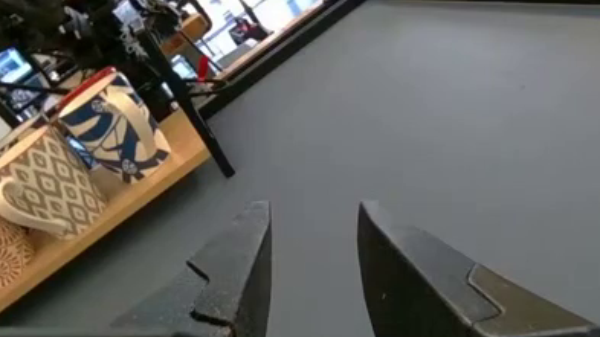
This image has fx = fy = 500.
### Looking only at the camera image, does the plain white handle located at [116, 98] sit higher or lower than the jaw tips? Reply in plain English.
The plain white handle located at [116, 98] is higher in the camera image.

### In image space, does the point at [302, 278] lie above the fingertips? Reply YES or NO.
NO.

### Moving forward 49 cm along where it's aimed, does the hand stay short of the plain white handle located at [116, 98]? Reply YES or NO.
NO

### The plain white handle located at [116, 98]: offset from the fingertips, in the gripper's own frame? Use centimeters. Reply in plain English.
Shift 17.3 cm to the left, 6.8 cm down and 37.7 cm forward.

